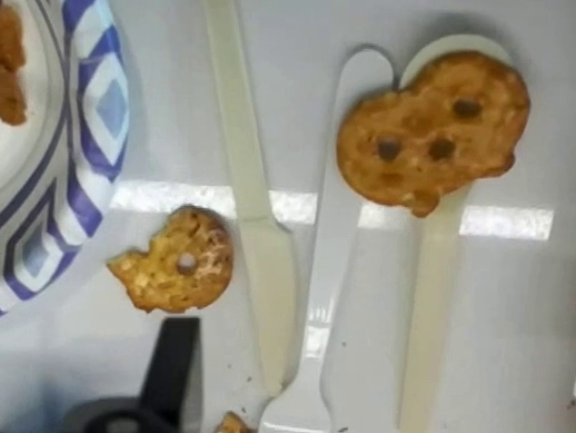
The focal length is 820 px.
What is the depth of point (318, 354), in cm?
29.2
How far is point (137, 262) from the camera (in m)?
0.277
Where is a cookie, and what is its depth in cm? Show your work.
Location: (429, 136)
Opposite edges: (348, 182), (525, 86)
Apparent size = √((525 - 348)² + (182 - 86)²) = 201 px
Actual size ≈ 6.1 cm
Depth = focal length · actual size / apparent size = 820 · 6.1 / 201 = 24.9 cm
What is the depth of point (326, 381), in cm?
29.9
